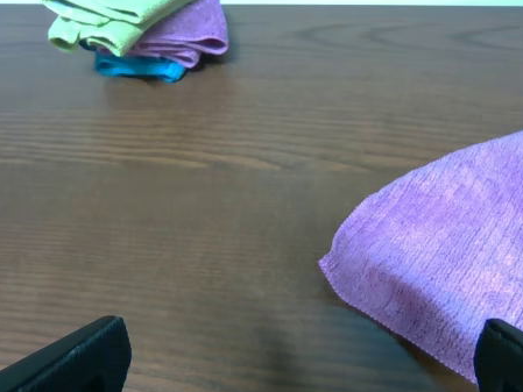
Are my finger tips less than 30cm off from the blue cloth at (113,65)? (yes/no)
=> No
